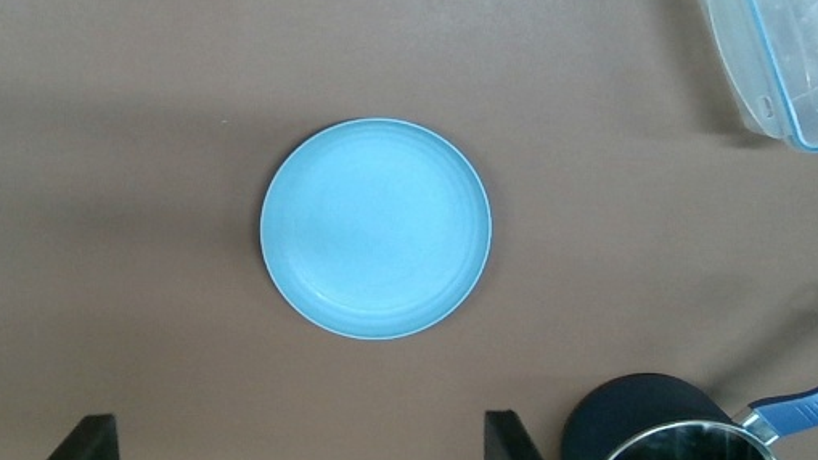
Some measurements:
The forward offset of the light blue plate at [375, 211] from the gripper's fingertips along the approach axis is 0.390 metres.
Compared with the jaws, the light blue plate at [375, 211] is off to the right.
